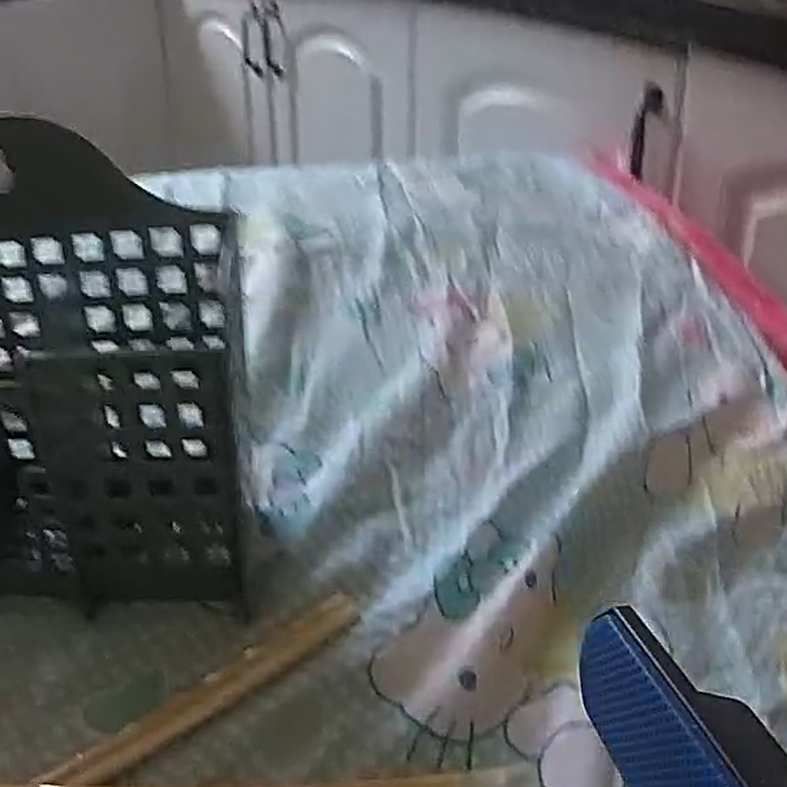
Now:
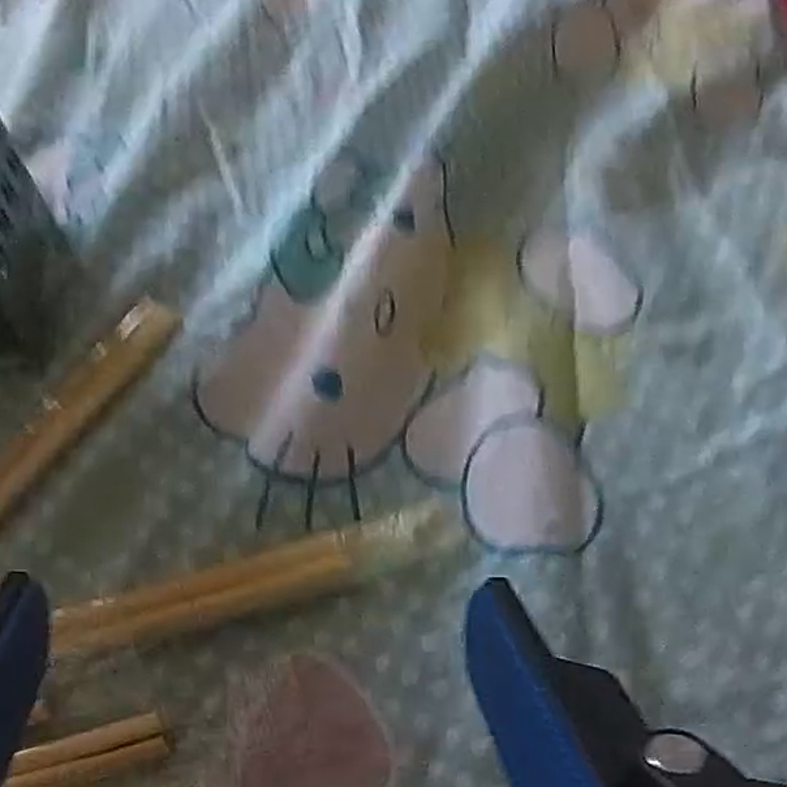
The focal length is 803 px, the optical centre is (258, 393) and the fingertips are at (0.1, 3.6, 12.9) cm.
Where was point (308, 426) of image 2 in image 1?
[452, 703]
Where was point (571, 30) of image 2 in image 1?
[660, 456]
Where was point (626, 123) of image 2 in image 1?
[685, 535]
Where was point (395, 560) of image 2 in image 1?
out of view
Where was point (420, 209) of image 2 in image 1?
[540, 573]
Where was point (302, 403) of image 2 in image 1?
[449, 688]
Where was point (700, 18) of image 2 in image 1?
[754, 458]
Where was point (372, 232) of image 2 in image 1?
[507, 583]
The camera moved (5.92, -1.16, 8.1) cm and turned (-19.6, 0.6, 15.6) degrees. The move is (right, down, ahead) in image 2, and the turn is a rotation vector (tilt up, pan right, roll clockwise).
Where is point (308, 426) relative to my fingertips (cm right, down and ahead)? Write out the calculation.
Match in image 1: (452, 703)
Lens distortion: too large to triangulate
Depth ≈ 17.3 cm
Right of the camera = (x - centre x) * depth / focal length = (308 - 258) * 17.3 / 803 = 1.1 cm
Down from the camera = (y - centre y) * depth / focal length = (426 - 393) * 17.3 / 803 = 0.7 cm
From the fingertips = (right, down, depth) - fingertips = (1.1, 0.7, 17.3) - (0.1, 3.6, 12.9) = (1.0, -2.9, 4.4) cm
Between the fingers? no
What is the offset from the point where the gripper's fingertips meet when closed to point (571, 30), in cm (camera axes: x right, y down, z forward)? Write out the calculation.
Match in image 1: (660, 456)
Lens distortion: too large to triangulate
Depth ≈ 22.0 cm
Right of the camera ≈ 9.8 cm
Down from the camera ≈ -11.4 cm
From the fingertips = (right, down, depth) - fingertips = (9.8, -11.4, 22.0) - (0.1, 3.6, 12.9) = (9.7, -15.0, 9.1) cm
Between the fingers? no
